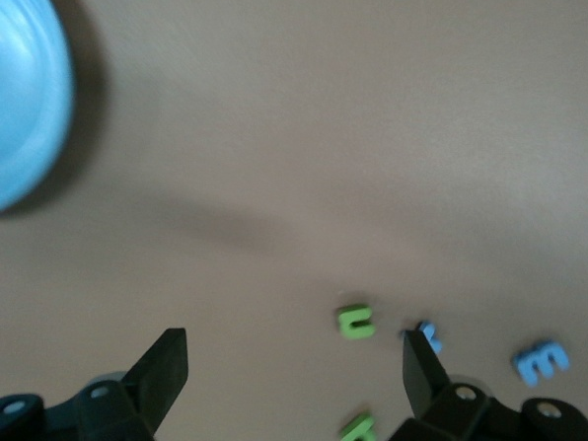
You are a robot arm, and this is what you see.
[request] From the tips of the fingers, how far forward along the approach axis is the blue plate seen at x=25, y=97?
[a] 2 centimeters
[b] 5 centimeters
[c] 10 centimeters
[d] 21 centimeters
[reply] c
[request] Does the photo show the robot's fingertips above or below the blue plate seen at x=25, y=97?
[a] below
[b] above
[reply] a
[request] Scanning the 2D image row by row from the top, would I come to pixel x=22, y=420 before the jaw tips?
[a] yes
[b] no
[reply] b
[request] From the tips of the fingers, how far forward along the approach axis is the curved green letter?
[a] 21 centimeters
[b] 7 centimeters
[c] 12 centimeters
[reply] c
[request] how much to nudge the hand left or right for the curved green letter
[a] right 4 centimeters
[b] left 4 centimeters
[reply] a
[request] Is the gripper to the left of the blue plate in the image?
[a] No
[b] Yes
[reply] a
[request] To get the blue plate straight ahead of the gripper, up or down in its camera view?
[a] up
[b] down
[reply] a
